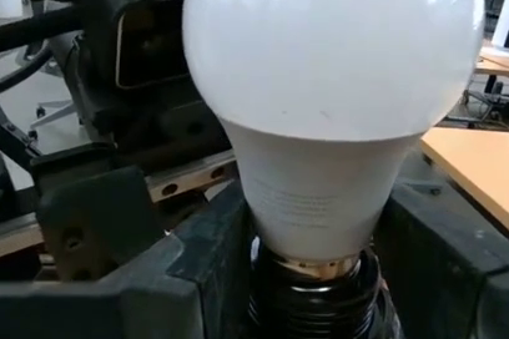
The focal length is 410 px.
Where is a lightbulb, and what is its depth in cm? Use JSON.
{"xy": [332, 72], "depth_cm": 6.3}
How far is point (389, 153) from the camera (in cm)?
7.2
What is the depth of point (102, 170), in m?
0.125
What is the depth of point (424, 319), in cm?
7.7
